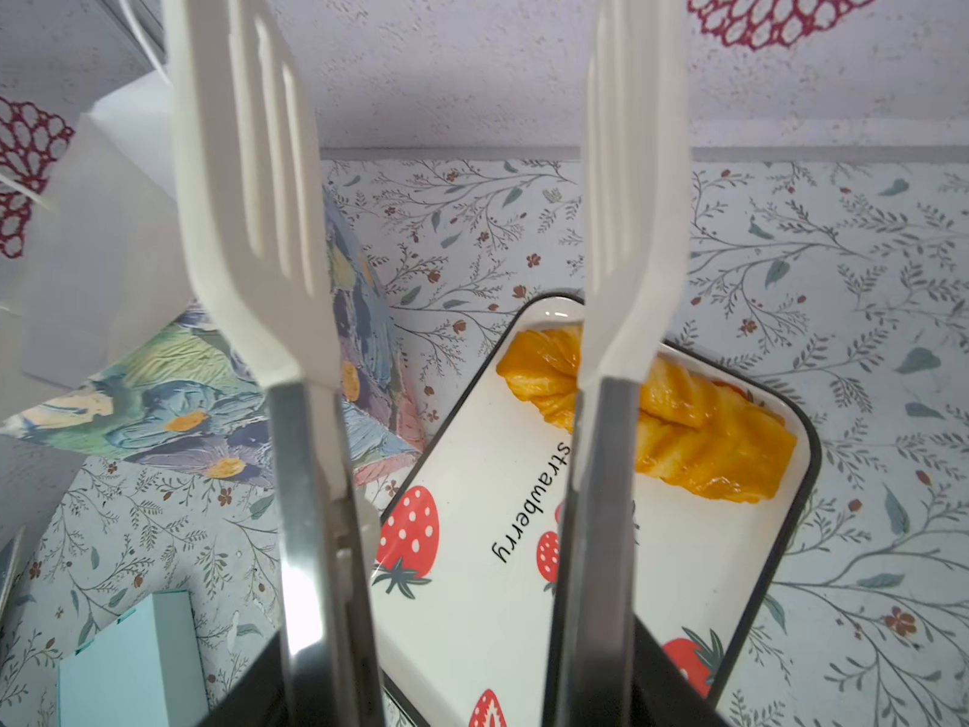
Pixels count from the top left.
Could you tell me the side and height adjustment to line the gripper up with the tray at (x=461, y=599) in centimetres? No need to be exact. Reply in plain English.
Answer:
Along its own axes, the gripper should go toward the tray by 0 cm to the right and 24 cm down.
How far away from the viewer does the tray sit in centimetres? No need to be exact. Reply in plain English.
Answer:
The estimated depth of the tray from the camera is 34 cm.
